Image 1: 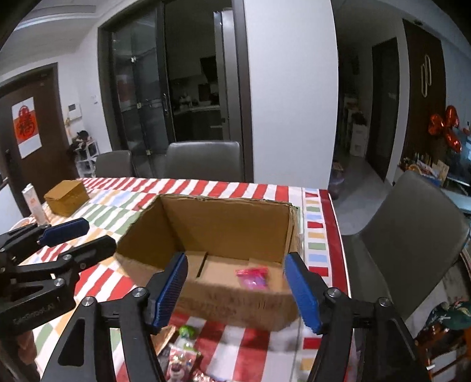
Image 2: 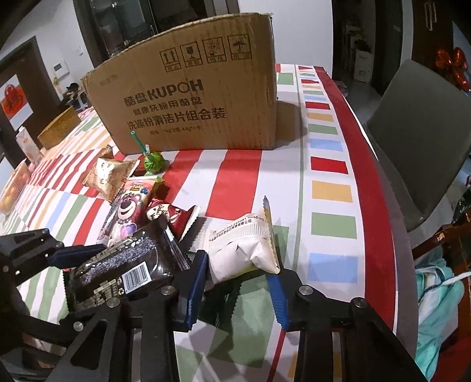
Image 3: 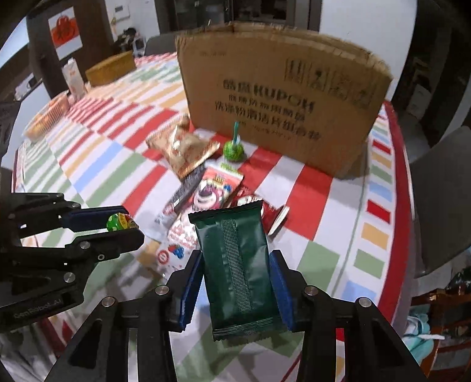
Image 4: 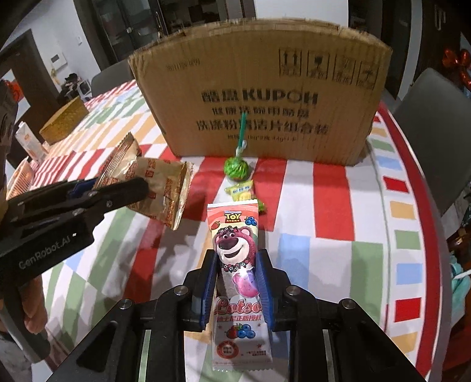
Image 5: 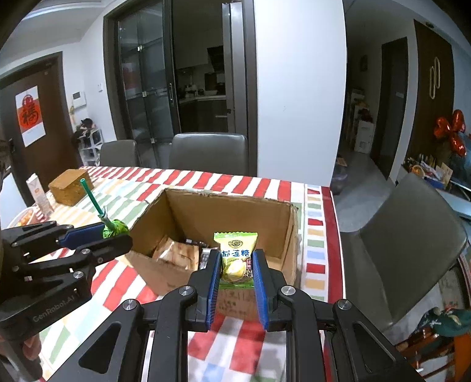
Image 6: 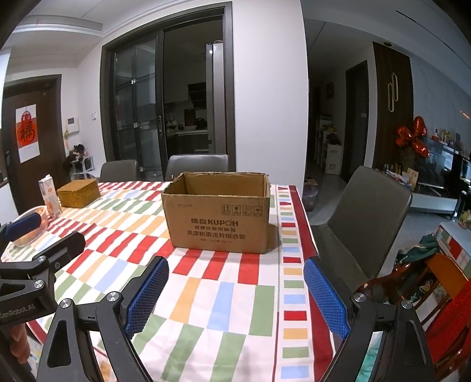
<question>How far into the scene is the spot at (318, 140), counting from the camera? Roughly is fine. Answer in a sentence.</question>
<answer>As far as I can tell, the spot at (318, 140) is 149 in from the camera.</answer>
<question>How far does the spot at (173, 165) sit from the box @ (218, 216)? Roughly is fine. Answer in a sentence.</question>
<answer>From the box @ (218, 216) to the spot at (173, 165) it is 29 in.</answer>
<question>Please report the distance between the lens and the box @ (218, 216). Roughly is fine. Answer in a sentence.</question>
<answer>Seen from the camera, the box @ (218, 216) lies at a depth of 15 in.</answer>
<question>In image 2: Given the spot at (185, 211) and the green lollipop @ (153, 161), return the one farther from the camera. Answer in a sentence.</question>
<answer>Depth comparison of the spot at (185, 211) and the green lollipop @ (153, 161): the farther is the green lollipop @ (153, 161).</answer>
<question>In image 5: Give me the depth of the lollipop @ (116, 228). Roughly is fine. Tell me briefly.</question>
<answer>The camera is separated from the lollipop @ (116, 228) by 5 in.</answer>
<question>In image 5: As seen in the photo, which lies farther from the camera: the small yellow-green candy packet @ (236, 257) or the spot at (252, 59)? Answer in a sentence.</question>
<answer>Comparing the small yellow-green candy packet @ (236, 257) with the spot at (252, 59), the object at greater depth is the spot at (252, 59).</answer>
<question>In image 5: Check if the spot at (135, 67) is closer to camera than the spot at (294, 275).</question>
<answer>No</answer>
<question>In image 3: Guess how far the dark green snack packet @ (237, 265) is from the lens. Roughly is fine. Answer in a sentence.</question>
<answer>Measured from the camera, the dark green snack packet @ (237, 265) is 4 in away.</answer>
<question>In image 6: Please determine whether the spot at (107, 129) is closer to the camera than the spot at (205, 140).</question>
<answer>Yes</answer>
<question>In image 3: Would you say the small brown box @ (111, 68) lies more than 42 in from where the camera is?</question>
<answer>No</answer>
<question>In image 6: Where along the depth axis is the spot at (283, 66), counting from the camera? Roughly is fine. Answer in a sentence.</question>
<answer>The picture puts the spot at (283, 66) at a depth of 49 in.</answer>
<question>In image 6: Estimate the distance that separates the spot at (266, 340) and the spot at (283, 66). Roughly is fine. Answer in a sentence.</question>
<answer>From the spot at (266, 340) to the spot at (283, 66) it is 65 in.</answer>
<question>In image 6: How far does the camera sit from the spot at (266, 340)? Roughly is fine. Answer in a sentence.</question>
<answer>The spot at (266, 340) has a depth from the camera of 9 in.</answer>
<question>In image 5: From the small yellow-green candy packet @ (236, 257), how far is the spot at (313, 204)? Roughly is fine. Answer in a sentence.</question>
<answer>Measured point to point, the small yellow-green candy packet @ (236, 257) and the spot at (313, 204) are 18 in apart.</answer>
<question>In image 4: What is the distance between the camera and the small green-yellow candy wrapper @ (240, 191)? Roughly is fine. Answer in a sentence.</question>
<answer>Looking through the camera, the small green-yellow candy wrapper @ (240, 191) is about 7 in away.</answer>
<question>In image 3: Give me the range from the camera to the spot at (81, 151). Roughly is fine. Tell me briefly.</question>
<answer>The spot at (81, 151) sits 11 in from the camera.</answer>
